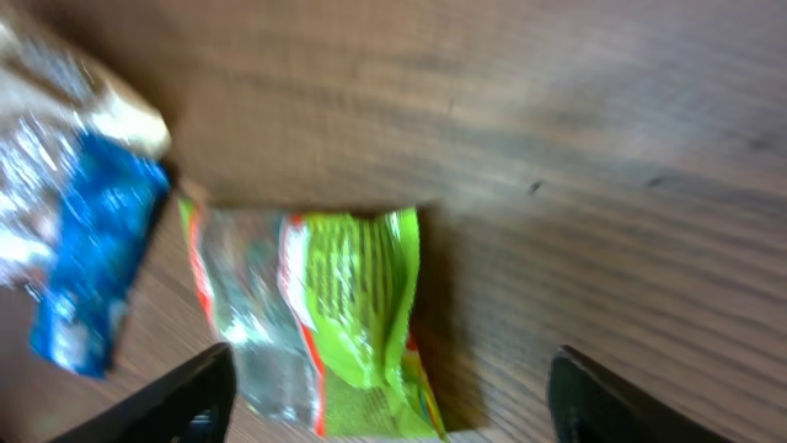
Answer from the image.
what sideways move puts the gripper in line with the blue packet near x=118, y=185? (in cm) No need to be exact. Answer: Left 17 cm
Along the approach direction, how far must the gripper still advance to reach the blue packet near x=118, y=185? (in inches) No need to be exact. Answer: Approximately 6 in
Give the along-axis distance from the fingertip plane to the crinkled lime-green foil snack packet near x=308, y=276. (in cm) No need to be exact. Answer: Approximately 8 cm
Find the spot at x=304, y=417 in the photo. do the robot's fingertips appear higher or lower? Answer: Higher
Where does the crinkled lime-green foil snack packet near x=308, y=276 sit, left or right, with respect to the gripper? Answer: Left
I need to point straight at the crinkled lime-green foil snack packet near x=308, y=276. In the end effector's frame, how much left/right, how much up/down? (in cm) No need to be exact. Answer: Left 4 cm, then down 3 cm
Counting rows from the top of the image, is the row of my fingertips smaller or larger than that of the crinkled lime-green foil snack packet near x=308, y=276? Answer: Larger
